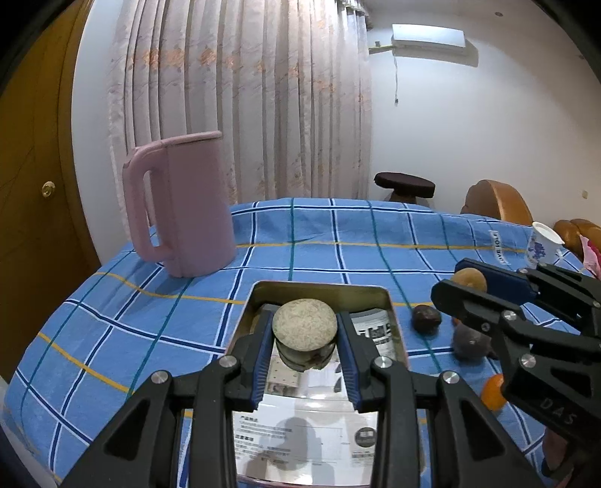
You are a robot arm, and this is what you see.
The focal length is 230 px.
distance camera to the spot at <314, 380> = 19 cm
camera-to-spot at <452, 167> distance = 201 cm
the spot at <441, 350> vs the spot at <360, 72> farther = the spot at <360, 72>
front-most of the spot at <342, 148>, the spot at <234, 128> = the spot at <234, 128>
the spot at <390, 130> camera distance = 218 cm
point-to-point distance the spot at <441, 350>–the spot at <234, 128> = 124 cm
